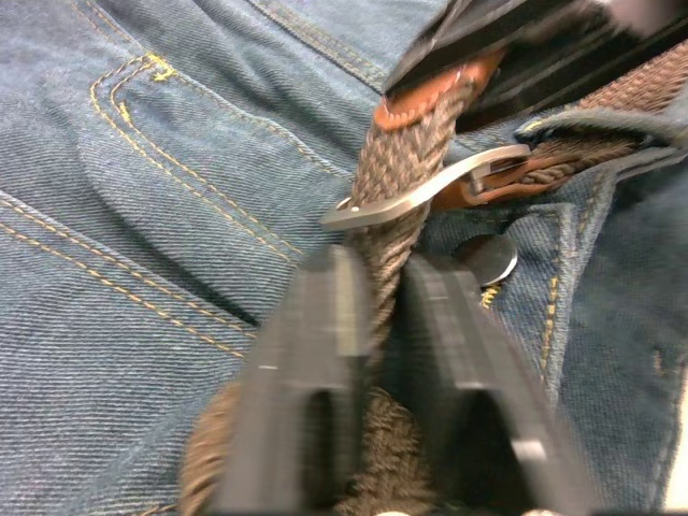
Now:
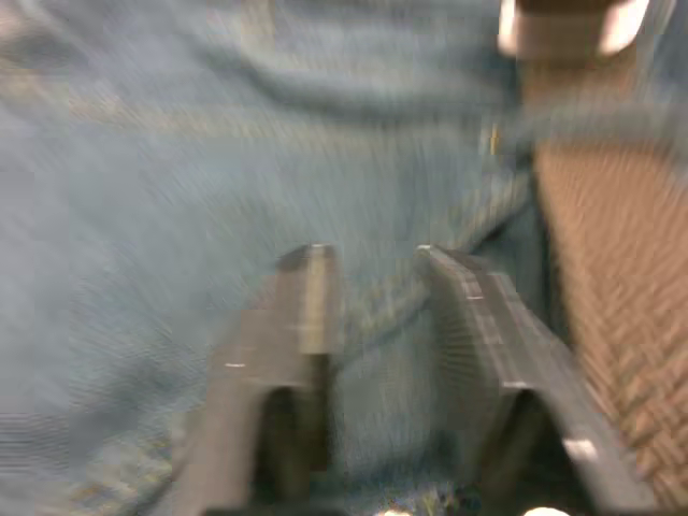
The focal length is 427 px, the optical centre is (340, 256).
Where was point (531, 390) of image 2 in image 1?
on the gripper
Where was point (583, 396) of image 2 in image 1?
on the gripper
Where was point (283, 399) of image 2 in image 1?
on the gripper
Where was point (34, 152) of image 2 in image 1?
out of view
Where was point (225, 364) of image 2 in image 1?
on the gripper
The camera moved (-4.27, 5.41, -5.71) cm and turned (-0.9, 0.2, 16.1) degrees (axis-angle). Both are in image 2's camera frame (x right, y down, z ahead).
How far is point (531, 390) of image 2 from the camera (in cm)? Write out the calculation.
In image 1: it moves with the camera, so can't triangulate
Estimated depth ~ 6.0 cm
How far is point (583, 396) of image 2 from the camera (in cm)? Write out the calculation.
In image 1: it moves with the camera, so can't triangulate
Estimated depth ~ 6.0 cm
